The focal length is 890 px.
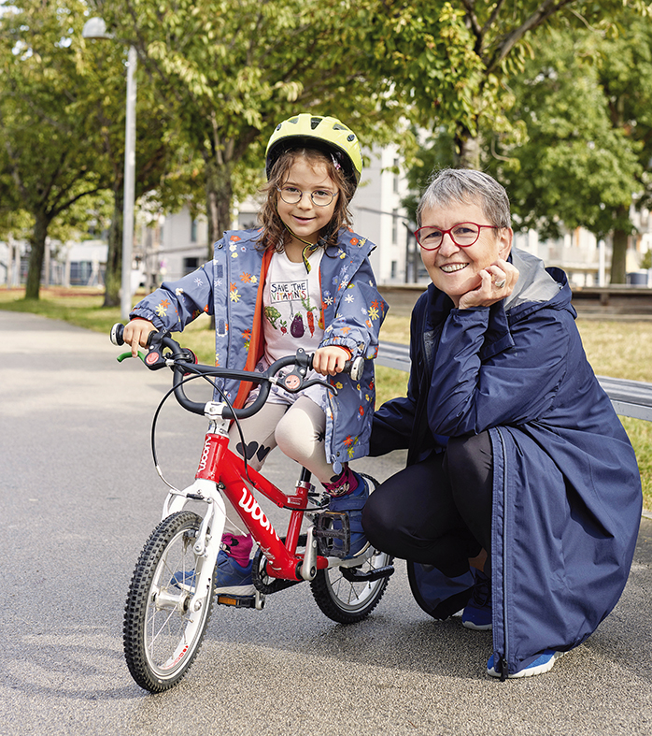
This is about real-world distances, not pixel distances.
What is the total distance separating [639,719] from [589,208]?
82.8 ft

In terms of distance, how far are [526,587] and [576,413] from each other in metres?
0.59

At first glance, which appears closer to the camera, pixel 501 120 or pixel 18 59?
pixel 501 120

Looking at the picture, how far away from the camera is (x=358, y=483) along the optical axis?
10.3 feet

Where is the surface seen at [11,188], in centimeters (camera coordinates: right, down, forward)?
(-1048, -598, 2972)

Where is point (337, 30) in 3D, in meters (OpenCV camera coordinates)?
(0.17, -4.97, 13.12)

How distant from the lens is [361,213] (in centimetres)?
4566

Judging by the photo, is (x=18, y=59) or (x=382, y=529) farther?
(x=18, y=59)

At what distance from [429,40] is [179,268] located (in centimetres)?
5030

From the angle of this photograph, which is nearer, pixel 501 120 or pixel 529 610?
pixel 529 610

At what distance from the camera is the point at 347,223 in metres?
3.09

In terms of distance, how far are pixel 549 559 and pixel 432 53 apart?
708cm

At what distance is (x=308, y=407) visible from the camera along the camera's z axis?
9.34ft

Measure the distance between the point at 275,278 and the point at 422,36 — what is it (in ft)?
21.6

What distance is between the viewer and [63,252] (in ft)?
218

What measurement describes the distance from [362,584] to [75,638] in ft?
3.47

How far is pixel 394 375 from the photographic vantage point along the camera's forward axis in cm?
956

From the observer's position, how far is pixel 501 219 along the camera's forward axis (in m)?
2.87

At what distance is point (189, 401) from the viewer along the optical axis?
262cm

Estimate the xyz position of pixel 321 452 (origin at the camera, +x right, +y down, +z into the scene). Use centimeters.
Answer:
(-1, 27, 285)

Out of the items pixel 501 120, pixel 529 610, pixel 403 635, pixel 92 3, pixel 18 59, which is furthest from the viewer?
pixel 18 59

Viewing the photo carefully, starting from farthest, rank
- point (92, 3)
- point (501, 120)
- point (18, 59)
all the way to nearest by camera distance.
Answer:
point (18, 59) > point (92, 3) > point (501, 120)

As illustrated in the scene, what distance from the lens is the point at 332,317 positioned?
2938mm
